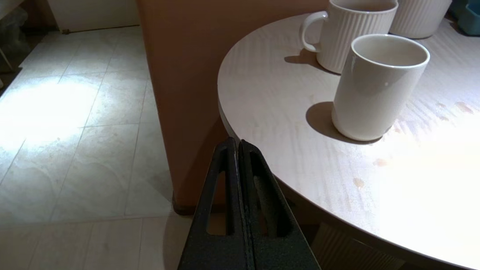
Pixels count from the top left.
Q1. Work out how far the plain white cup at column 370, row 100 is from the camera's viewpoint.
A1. 32.5 cm

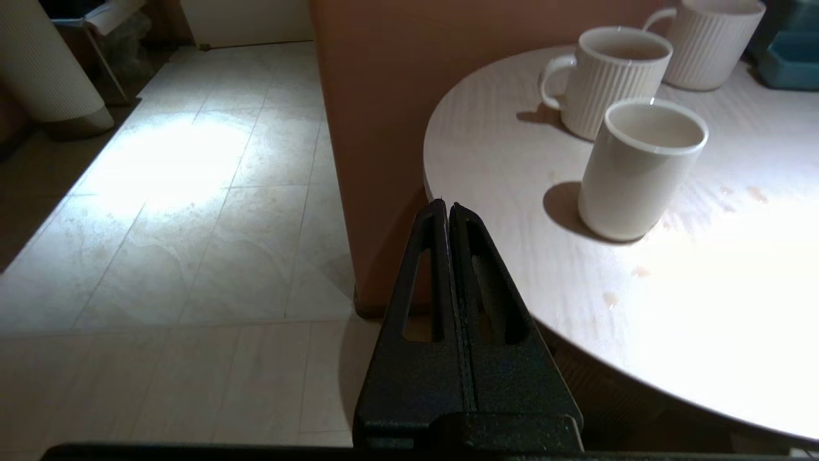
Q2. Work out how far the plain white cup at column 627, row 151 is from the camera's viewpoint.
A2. 33.2 cm

